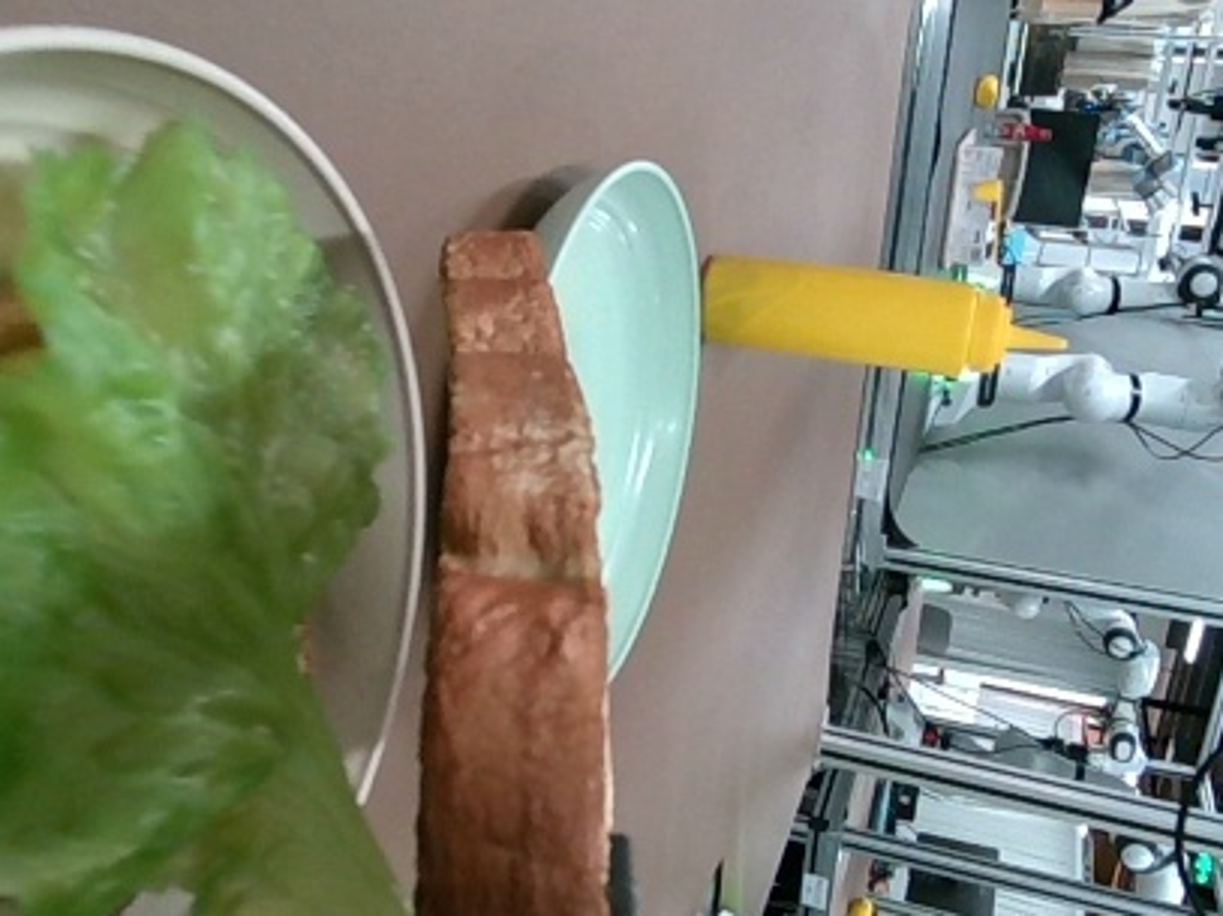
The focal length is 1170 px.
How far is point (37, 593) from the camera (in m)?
0.167
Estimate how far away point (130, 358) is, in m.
0.175
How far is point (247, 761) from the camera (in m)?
0.185
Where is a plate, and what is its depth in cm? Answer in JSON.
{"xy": [617, 238], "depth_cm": 45.2}
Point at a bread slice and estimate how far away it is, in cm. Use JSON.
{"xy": [512, 890], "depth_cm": 11.4}
